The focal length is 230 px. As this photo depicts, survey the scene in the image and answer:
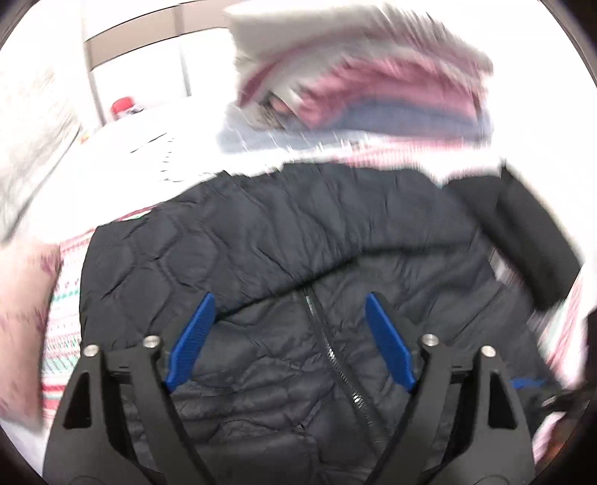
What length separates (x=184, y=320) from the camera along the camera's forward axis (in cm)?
8.6

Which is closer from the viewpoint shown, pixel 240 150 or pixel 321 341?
pixel 321 341

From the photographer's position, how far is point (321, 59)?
36.9 centimetres

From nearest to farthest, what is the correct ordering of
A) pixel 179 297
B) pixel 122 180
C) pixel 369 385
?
pixel 369 385
pixel 179 297
pixel 122 180

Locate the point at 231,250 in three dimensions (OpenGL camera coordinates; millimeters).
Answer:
(-71, -17, -274)

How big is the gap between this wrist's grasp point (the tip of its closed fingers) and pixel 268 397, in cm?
11.8

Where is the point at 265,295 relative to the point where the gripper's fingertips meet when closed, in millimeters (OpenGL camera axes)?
(-25, -28, -109)

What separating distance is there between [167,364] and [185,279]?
0.199m

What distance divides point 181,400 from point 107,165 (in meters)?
0.729

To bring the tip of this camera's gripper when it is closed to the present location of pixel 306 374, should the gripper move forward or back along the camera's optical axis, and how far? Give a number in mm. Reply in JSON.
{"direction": "forward", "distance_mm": 61}

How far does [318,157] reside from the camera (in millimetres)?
479

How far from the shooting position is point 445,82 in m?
0.400

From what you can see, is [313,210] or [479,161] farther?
[479,161]

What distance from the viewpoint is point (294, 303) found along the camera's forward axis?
9.42 inches

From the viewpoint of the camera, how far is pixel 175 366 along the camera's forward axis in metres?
0.062

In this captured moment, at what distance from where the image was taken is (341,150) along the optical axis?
0.493 meters

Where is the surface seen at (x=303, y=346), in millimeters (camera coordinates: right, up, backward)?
(14, -111, -212)

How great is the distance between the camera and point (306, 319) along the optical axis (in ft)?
0.754

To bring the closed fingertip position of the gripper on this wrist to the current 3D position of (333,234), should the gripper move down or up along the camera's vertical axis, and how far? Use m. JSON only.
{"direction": "up", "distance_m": 0.038}

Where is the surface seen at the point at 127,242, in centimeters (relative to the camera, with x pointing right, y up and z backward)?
(-23.8, -0.8, -27.4)

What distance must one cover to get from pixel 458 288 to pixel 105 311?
43.2cm

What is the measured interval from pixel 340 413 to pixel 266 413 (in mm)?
70

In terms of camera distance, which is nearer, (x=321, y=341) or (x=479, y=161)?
(x=321, y=341)

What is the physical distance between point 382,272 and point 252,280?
0.154 metres

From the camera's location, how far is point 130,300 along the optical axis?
0.709ft

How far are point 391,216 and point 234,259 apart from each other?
0.227 metres

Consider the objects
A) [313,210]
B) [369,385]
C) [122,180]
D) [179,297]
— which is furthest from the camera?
[122,180]
